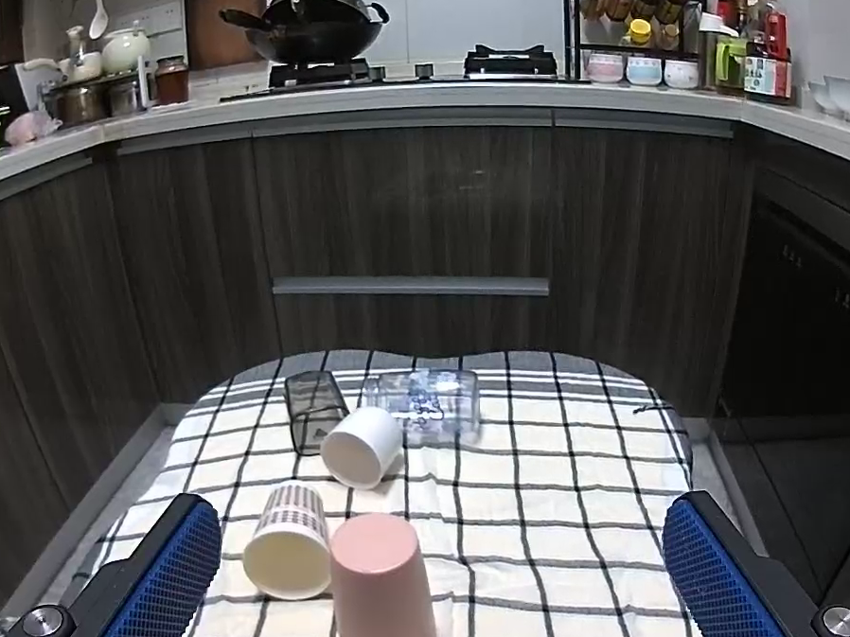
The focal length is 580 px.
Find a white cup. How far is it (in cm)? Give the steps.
Pixel: (364, 445)
Opposite edges: (333, 477), (397, 421)
Span in the image = sqrt((397 - 333)^2 + (477 - 421)^2) = 85 px
Actual span ≈ 8.7 cm
Depth = focal length * actual span / span in the image = 580 * 8.7 / 85 = 59.4 cm
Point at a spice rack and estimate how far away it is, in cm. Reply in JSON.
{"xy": [637, 9], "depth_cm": 124.6}
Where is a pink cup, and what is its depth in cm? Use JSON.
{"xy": [383, 603], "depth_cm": 34.8}
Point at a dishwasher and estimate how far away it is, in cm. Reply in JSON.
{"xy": [831, 331], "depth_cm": 72.6}
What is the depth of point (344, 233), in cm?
117.1
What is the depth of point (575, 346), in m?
1.235
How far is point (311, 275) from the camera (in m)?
1.222
